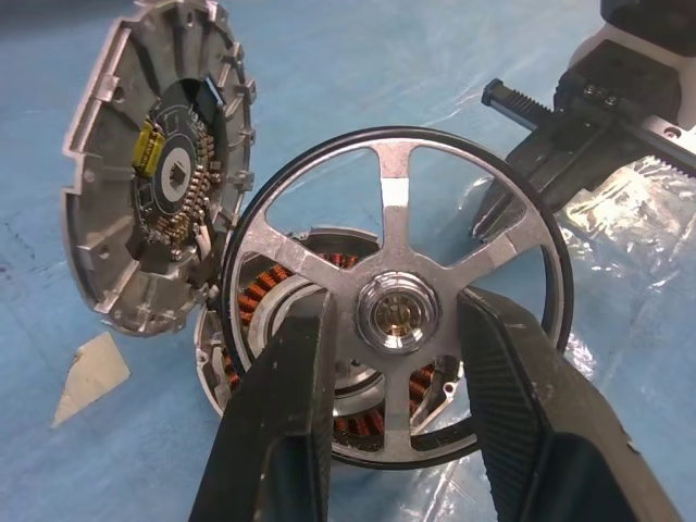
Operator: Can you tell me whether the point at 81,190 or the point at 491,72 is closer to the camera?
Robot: the point at 81,190
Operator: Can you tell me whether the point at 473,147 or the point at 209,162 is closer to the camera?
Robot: the point at 473,147
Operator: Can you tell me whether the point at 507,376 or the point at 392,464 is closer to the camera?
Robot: the point at 507,376
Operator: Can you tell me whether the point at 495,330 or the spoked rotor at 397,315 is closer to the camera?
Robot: the point at 495,330
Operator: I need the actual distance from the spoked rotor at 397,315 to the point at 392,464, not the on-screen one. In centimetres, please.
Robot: ~3.8 cm
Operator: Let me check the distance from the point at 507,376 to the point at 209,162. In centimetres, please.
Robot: ~11.3 cm
